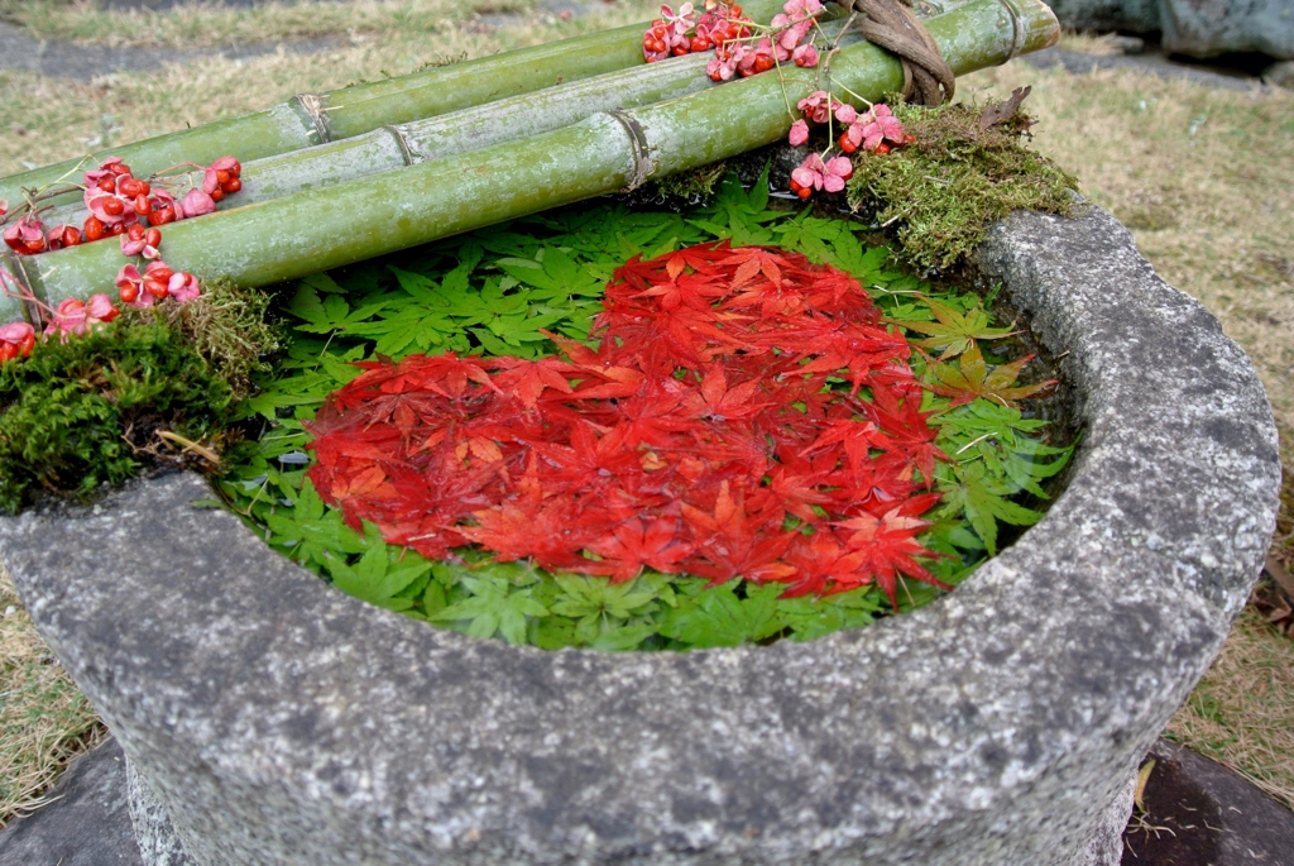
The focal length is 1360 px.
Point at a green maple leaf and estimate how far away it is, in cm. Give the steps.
Position in the image: (953, 328)
Endpoints: (887, 320), (1019, 331)
Size in the image = √((1019 − 887)² + (331 − 320)²) = 132 px
Actual size ≈ 7.6 cm
Distance = focal length × actual size ÷ size in the image = 1360 × 7.6 ÷ 132 = 78.3 cm
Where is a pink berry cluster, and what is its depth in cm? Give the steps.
Position in the image: (849, 142)
Endpoints: (791, 172), (890, 110)
Size in the image = √((890 − 791)² + (172 − 110)²) = 117 px
Actual size ≈ 7.4 cm
Distance = focal length × actual size ÷ size in the image = 1360 × 7.4 ÷ 117 = 86.0 cm
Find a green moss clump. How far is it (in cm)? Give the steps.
Position in the image: (955, 180)
Endpoints: (849, 196), (1069, 175)
Size in the image = √((1069 − 849)² + (196 − 175)²) = 221 px
Actual size ≈ 13.7 cm
Distance = focal length × actual size ÷ size in the image = 1360 × 13.7 ÷ 221 = 84.3 cm
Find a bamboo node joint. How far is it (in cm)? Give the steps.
Position in the image: (640, 149)
Endpoints: (628, 114), (645, 182)
Size in the image = √((645 − 628)² + (182 − 114)²) = 70 px
Actual size ≈ 4.2 cm
Distance = focal length × actual size ÷ size in the image = 1360 × 4.2 ÷ 70 = 81.6 cm
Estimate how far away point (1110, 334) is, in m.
0.73
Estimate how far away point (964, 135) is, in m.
0.86
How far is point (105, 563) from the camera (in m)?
0.62
